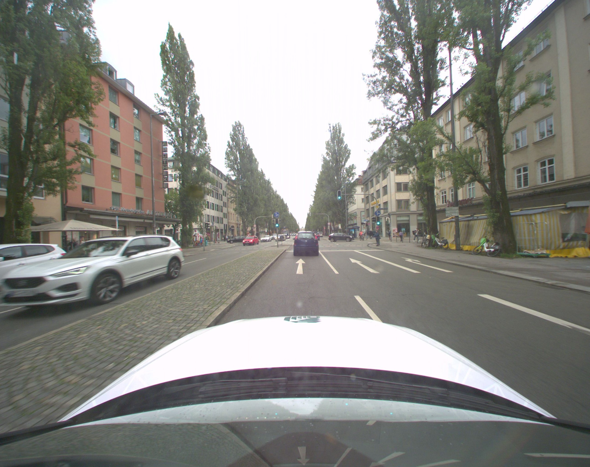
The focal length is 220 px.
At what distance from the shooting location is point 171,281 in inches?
302

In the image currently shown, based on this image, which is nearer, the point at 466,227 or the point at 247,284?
the point at 247,284

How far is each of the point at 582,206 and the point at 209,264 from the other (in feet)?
60.0

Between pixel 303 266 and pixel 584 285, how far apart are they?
830 cm

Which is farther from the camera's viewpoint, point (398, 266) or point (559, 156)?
point (559, 156)

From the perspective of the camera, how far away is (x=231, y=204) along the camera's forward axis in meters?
73.3

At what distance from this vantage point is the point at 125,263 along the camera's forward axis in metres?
5.92

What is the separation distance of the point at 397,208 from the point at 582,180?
2987cm

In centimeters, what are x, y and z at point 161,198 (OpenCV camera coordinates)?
(-2005, -476, 3219)

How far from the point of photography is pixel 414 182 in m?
18.2

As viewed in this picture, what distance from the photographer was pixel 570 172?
1424 cm

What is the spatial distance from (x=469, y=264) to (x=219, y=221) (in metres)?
60.7

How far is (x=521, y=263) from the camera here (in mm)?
8898

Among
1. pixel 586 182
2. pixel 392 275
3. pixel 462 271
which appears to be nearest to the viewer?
pixel 392 275

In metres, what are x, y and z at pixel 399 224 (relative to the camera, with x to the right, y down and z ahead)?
(22.10, -1.72, 48.69)

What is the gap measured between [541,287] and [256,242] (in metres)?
31.7

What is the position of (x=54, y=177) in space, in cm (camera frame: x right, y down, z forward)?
(-1483, -327, 1337)

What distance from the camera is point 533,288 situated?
5713 mm

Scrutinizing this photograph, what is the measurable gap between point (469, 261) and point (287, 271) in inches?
336

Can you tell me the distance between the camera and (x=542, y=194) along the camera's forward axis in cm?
1471

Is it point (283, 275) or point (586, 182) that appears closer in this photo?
point (283, 275)

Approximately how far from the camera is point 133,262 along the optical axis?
244 inches

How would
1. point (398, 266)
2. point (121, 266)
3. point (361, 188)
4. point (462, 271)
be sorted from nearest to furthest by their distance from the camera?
point (121, 266) → point (462, 271) → point (398, 266) → point (361, 188)
